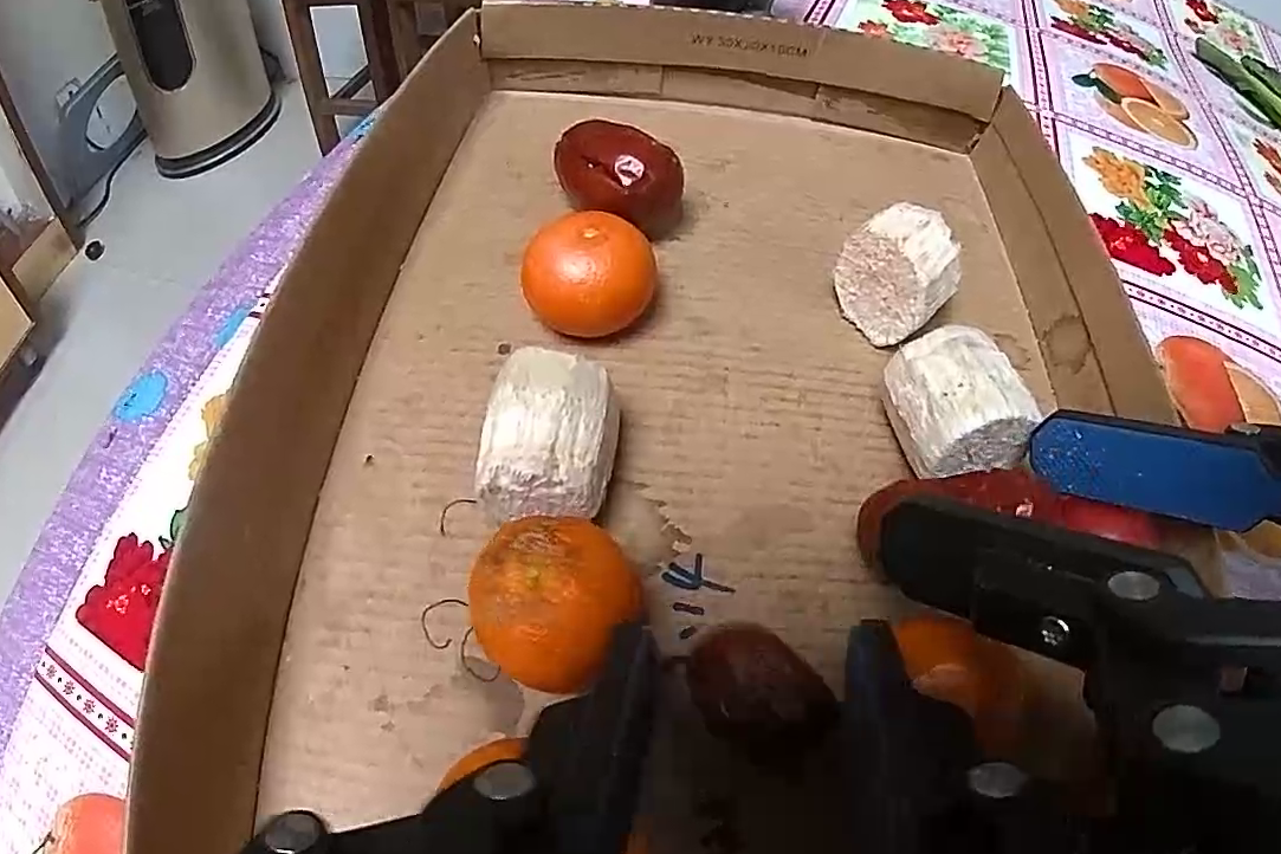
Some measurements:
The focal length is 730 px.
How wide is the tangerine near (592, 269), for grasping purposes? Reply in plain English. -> Probably around 0.033 m.
